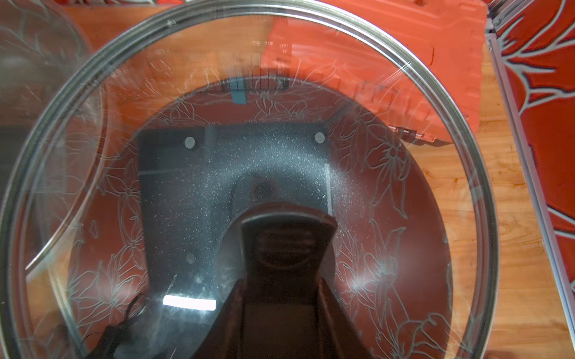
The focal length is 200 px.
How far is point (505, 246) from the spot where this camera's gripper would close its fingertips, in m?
0.34

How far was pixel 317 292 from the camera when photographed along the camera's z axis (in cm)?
8.5

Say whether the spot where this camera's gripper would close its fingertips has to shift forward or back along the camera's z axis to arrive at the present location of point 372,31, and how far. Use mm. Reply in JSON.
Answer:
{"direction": "forward", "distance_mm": 50}

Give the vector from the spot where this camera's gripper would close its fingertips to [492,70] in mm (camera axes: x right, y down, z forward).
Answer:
(341, -208, 229)

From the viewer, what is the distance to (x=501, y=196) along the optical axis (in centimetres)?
28.1

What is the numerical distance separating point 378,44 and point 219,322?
0.18 m

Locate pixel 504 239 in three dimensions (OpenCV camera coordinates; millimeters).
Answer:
(299, 81, 268)

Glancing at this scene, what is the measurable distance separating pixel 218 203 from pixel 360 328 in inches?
5.18

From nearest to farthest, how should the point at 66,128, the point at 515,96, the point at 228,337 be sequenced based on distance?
the point at 228,337
the point at 66,128
the point at 515,96

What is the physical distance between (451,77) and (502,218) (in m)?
0.19

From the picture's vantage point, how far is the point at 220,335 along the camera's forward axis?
6.3cm

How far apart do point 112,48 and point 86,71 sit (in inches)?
0.88

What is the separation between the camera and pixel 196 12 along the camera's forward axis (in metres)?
0.14

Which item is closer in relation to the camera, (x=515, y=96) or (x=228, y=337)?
(x=228, y=337)

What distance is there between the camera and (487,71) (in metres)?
0.32

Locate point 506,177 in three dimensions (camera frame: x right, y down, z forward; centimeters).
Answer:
(32.2, 0.4, 28.7)

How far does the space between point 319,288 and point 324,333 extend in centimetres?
1.5

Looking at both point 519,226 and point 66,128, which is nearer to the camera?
point 66,128

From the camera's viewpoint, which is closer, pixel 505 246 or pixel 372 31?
pixel 372 31

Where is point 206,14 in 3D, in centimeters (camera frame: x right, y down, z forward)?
(-5.1, -10.2, 13.8)

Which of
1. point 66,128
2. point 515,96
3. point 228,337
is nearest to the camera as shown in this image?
point 228,337

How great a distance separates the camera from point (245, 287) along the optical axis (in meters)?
0.09

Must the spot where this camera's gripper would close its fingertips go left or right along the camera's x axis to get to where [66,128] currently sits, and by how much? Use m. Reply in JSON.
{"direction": "left", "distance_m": 0.149}

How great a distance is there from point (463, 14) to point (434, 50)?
2.85 inches

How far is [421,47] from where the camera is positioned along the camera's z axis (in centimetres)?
25.4

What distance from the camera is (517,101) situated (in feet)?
1.09

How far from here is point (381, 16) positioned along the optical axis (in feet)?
0.86
